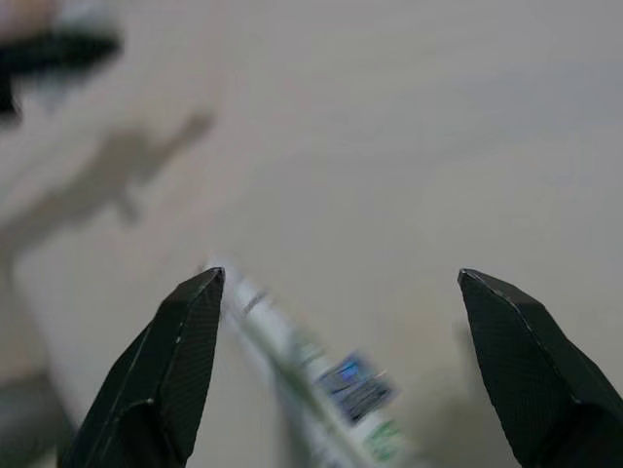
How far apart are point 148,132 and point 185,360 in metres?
0.302

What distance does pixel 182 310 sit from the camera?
3.19 inches

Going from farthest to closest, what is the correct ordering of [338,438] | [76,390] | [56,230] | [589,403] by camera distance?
[56,230] → [76,390] → [338,438] → [589,403]

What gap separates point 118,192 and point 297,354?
0.203m

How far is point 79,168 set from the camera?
33.0 cm

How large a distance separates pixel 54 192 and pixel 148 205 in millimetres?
107

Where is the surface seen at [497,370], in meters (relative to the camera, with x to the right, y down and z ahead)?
(0.042, 0.032, 0.087)

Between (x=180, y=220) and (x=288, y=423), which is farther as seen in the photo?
(x=180, y=220)

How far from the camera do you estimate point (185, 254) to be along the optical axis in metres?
0.230

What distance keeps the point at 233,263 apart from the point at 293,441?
0.312 ft

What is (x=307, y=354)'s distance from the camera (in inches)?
6.41

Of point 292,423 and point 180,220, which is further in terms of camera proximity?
point 180,220

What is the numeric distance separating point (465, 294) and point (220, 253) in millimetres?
146

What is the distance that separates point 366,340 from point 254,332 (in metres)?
0.052

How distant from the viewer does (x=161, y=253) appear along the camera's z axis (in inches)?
9.36

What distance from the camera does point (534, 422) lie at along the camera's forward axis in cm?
7.4

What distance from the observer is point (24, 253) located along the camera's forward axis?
11.17 inches

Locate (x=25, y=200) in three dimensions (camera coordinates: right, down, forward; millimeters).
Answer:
(-234, -23, 324)

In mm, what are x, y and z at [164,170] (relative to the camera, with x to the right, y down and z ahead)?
(-109, -44, 293)

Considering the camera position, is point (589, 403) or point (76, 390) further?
point (76, 390)

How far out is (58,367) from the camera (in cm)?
21.6

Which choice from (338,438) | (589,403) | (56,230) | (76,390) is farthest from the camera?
(56,230)

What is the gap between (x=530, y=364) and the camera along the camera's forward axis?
75mm
